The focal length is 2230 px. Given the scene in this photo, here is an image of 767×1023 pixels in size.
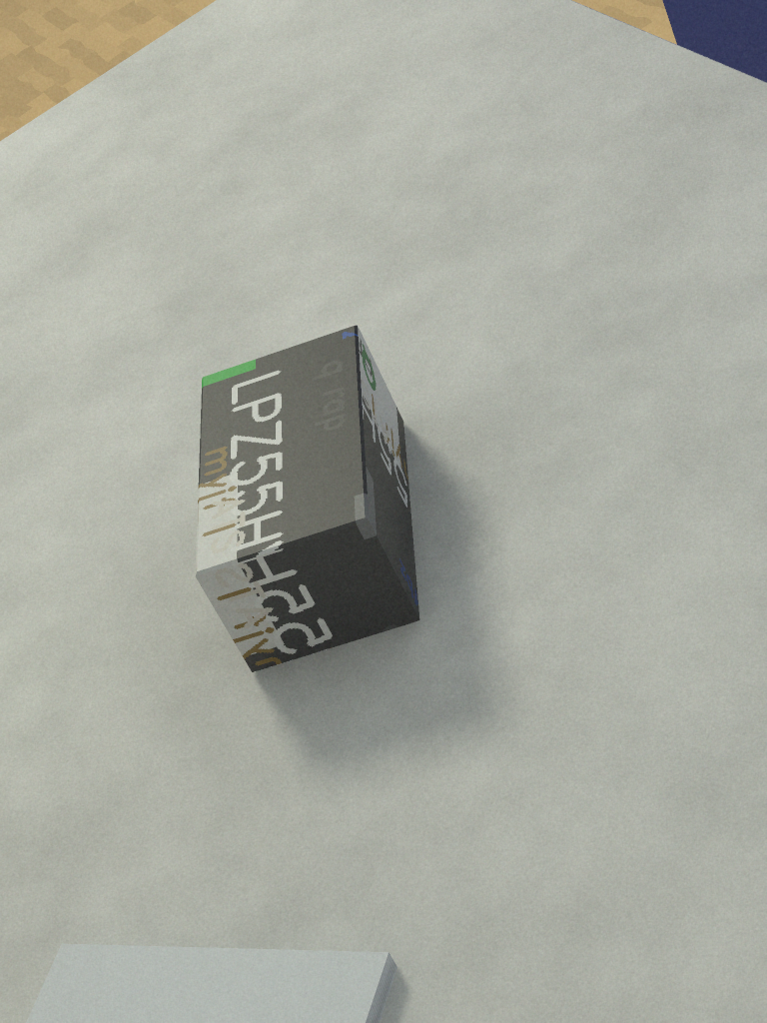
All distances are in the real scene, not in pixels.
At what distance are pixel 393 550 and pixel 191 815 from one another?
88 mm

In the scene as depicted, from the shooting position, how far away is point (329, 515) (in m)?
0.59

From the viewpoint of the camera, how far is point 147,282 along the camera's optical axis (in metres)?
0.79

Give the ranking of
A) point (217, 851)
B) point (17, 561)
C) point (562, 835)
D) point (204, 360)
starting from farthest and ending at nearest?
1. point (204, 360)
2. point (17, 561)
3. point (217, 851)
4. point (562, 835)

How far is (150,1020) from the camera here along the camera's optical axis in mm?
529

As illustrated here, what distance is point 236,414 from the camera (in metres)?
0.64

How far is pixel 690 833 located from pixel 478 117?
34.7cm

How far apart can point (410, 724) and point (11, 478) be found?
21.0 centimetres

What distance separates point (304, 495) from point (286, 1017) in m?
0.15

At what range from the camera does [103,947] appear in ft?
1.81

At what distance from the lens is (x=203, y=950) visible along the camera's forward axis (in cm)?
53.9

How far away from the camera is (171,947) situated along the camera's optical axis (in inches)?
21.39

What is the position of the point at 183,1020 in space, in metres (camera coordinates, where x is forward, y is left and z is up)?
(0.525, 0.047, -0.120)

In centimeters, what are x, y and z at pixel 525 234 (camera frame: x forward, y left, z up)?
(72.4, -4.6, 9.0)

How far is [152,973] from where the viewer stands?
21.24 inches

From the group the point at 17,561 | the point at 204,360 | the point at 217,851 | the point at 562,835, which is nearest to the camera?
the point at 562,835

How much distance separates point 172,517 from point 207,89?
260 mm

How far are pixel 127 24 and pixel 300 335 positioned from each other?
8.406 feet

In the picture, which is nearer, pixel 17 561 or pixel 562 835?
pixel 562 835

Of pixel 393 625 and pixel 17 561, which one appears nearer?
pixel 393 625

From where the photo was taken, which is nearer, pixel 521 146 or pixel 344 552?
pixel 344 552

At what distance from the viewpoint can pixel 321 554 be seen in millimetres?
588

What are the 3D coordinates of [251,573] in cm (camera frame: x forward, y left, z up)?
(59.1, 3.5, -1.7)
